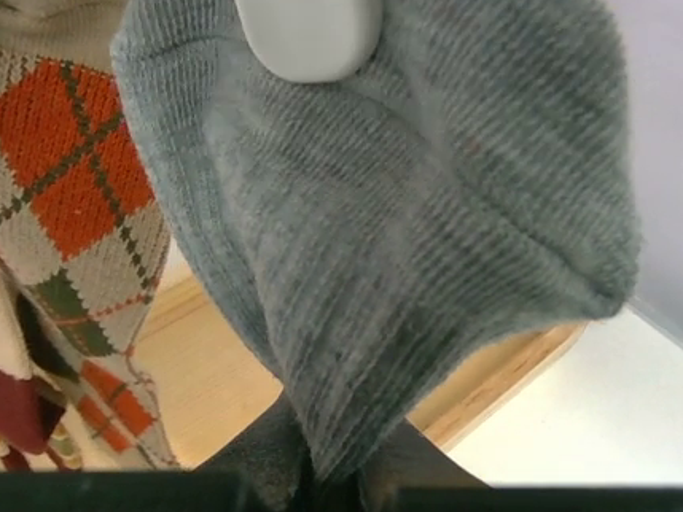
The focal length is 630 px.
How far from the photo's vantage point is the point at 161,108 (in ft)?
0.274

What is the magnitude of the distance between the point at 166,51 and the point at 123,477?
2.32 inches

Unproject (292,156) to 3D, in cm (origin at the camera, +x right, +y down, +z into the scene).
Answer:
(-0.6, -1.2, 7.7)

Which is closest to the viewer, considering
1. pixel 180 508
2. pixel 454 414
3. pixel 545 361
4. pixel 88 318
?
pixel 180 508

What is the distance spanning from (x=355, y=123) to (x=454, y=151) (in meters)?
0.014

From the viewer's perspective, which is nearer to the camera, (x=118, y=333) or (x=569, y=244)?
(x=569, y=244)

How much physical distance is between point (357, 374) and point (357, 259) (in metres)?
0.014

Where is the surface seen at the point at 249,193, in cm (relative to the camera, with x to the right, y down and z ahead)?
(-1.2, -0.8, 8.0)

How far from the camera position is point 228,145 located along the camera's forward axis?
8.1 centimetres

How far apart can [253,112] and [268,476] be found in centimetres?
4.6

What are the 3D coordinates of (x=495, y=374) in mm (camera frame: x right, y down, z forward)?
(114, 88, 459)

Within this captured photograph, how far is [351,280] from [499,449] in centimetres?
44.1

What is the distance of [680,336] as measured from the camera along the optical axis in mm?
561

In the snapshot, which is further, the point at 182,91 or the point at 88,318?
the point at 88,318

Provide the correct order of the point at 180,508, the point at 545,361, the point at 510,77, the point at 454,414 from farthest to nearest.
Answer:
the point at 545,361, the point at 454,414, the point at 510,77, the point at 180,508

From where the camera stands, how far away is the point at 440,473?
0.267ft

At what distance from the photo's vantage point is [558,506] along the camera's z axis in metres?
0.033

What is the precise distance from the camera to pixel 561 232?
64 mm

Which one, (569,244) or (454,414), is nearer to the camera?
(569,244)

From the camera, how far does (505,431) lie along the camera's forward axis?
484 mm

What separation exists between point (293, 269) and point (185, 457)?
1.346 feet

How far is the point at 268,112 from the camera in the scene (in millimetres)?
78

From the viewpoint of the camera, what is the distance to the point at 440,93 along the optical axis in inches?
2.65
